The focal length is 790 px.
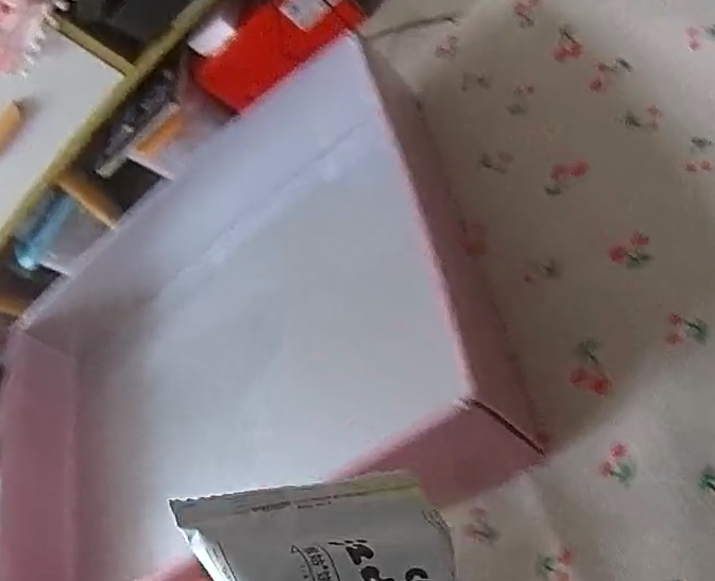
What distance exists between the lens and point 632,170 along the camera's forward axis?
251 mm

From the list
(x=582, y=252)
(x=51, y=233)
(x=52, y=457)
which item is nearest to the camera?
(x=582, y=252)

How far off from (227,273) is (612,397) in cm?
21.0

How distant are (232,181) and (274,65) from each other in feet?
2.450

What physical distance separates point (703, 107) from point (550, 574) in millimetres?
156

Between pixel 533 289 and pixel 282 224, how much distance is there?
0.478 feet

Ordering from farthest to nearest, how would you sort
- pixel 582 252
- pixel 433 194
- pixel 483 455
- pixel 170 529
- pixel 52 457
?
pixel 52 457 → pixel 170 529 → pixel 433 194 → pixel 582 252 → pixel 483 455

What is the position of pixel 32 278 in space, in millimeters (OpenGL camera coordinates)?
(-556, 37, -1288)

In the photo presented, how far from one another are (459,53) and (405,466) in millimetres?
206

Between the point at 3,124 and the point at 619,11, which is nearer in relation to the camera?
the point at 619,11

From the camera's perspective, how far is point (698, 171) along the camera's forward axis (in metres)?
0.232

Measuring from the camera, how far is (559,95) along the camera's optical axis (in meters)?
0.290

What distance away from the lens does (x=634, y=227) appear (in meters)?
0.240

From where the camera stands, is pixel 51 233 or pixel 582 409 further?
pixel 51 233

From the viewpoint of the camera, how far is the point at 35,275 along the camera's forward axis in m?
1.290

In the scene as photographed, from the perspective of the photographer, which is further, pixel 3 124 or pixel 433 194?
pixel 3 124

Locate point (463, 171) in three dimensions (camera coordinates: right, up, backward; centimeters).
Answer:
(4.1, 4.7, -30.6)

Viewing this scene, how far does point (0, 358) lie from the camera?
4.339 ft

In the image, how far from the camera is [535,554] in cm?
21.0

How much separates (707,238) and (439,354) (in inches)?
3.84

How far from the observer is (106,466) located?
369 millimetres

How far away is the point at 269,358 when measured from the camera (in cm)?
32.7

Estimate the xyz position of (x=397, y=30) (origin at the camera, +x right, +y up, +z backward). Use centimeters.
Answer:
(4.9, 33.9, -98.8)
